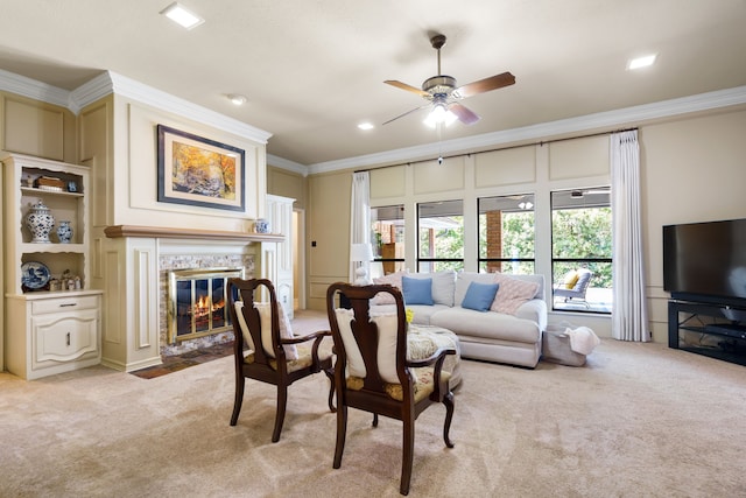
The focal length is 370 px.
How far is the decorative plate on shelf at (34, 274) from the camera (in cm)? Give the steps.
Edges: (21, 276), (51, 276)
Actual size: about 30.2 cm
Size in the image = 51 - 21 = 30 px
Depth = focal length * actual size / size in the image = 370 * 30.2 / 30 = 372.5 cm
